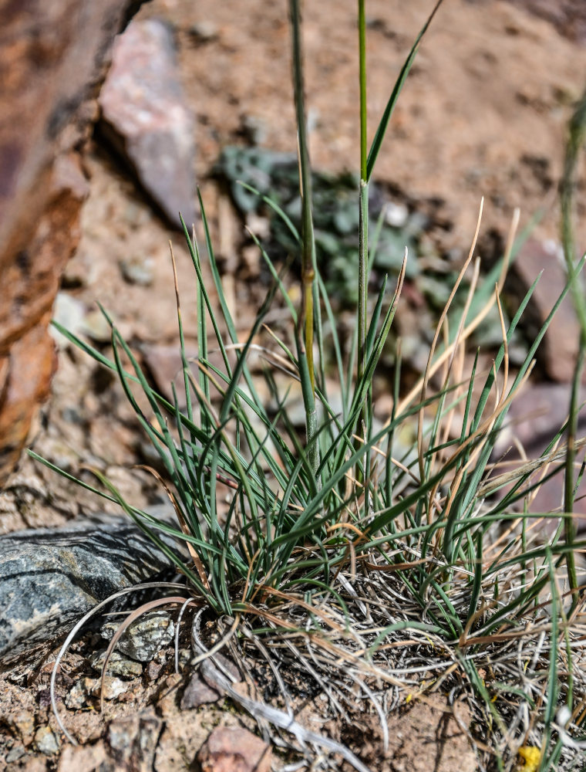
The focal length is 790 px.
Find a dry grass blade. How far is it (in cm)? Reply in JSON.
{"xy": [80, 626], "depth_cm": 22.8}
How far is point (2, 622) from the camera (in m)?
0.217
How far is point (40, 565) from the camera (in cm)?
23.2
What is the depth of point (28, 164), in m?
0.183
